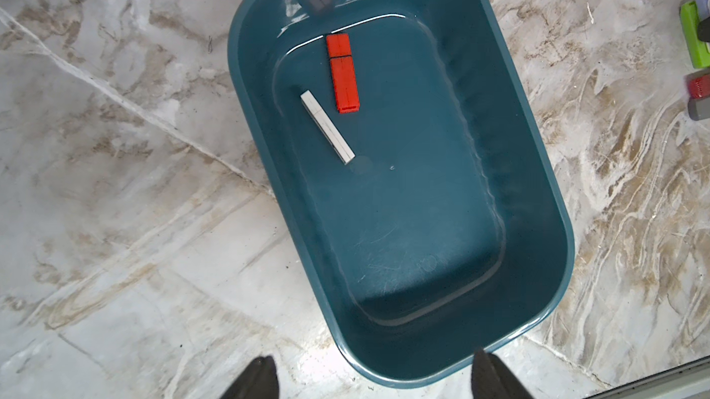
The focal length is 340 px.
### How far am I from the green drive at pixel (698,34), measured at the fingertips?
About 397 millimeters

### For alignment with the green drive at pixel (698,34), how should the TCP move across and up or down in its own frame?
Right 291 millimeters; up 58 millimeters

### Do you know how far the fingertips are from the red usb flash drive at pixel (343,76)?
About 197 millimeters

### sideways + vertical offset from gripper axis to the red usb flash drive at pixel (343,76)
Left 25 millimeters; up 37 millimeters

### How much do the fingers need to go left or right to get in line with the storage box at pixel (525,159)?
Right 101 millimeters

